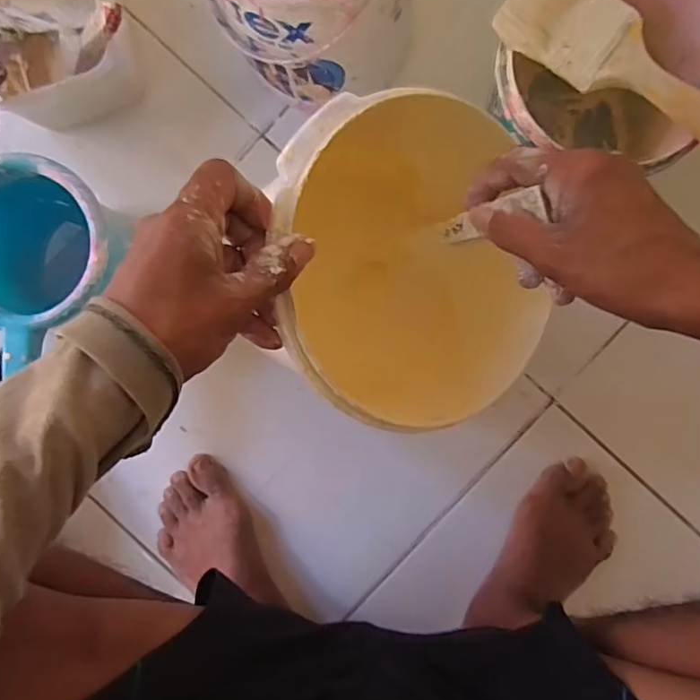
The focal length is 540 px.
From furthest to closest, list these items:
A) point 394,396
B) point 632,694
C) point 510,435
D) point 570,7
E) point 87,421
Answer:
1. point 510,435
2. point 394,396
3. point 570,7
4. point 632,694
5. point 87,421

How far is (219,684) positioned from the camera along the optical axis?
1.114 feet

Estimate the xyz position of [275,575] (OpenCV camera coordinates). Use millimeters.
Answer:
(-75, 232, 552)

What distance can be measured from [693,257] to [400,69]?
406 millimetres

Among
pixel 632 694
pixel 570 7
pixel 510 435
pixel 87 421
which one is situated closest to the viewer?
pixel 87 421

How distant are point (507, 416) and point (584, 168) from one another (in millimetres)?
327

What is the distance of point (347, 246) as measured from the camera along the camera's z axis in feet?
1.591

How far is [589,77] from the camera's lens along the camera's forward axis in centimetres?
37.5

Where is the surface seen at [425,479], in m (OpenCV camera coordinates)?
(0.081, 0.139, 0.567)

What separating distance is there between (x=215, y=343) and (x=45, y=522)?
99 millimetres

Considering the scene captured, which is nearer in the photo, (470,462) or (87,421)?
(87,421)

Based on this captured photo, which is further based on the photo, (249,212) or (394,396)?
(394,396)

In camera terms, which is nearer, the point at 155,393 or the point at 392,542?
the point at 155,393

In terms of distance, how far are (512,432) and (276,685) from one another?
0.319 meters

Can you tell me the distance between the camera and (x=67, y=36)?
0.527m

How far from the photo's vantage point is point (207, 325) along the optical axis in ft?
0.803

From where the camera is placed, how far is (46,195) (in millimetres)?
590

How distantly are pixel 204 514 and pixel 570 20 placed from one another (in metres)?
0.528

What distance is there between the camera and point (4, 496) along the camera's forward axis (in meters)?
0.203

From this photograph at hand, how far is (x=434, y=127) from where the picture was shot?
430mm

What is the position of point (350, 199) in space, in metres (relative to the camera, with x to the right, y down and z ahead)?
(0.002, -0.131, 0.473)

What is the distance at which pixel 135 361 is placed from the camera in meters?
0.226

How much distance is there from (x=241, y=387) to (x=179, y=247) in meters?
0.342
